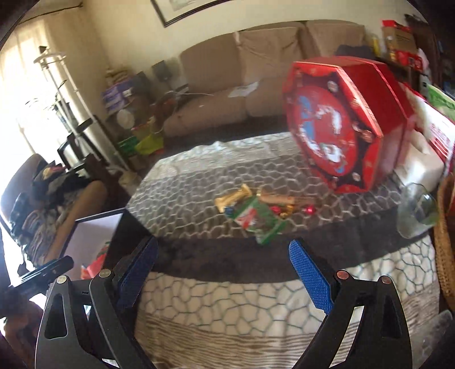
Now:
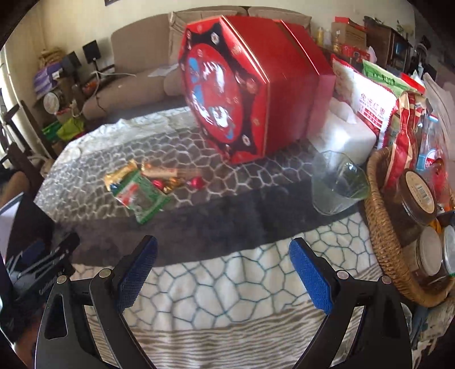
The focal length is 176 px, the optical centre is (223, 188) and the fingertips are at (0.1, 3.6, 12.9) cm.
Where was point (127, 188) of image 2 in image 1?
[246, 212]
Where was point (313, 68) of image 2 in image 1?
[402, 112]
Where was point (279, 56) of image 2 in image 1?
[383, 108]
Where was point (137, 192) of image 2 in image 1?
[257, 216]
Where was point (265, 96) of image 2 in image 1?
[379, 145]
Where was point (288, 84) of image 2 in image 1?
[391, 131]
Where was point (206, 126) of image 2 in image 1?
[314, 157]
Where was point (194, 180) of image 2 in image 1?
[308, 208]
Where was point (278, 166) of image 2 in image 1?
[372, 195]
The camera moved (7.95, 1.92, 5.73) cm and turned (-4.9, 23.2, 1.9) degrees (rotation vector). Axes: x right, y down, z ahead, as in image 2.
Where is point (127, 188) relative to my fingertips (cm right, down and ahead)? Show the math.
Match in image 1: (246, 212)
Lens distortion: too large to triangulate
Depth by eye ~ 28.5 cm
Right of the camera ~ -17.5 cm
Down from the camera ~ 0.0 cm
From the fingertips = (right, down, depth) - fingertips = (-17.5, 0.0, 28.5) - (0.1, 3.6, 12.9) = (-17.6, -3.6, 15.6) cm
Between the fingers? no
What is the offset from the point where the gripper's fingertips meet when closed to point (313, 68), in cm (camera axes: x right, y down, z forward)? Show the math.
Match in image 1: (402, 112)
Lens distortion: large, but it mostly cancels out here
Without the rotation = (402, 112) rotated by (4.9, -23.2, -1.9) degrees = (297, 111)
Disparity in y = 111 - 68 = 43 px
Pixels from centre = 111 - 188 = -77 px
Depth = (focal length * move down - pixels from centre * move ahead) / disparity = (176 * 1.92 - (-77) * 5.73) / 43 = (337.92 - (-441.21)) / 43 = 779.13 / 43 = 18.1 cm
Right of the camera ~ 12.8 cm
Down from the camera ~ -17.1 cm
From the fingertips = (right, down, depth) - fingertips = (12.8, -17.1, 18.1) - (0.1, 3.6, 12.9) = (12.7, -20.7, 5.2) cm
Between the fingers? no
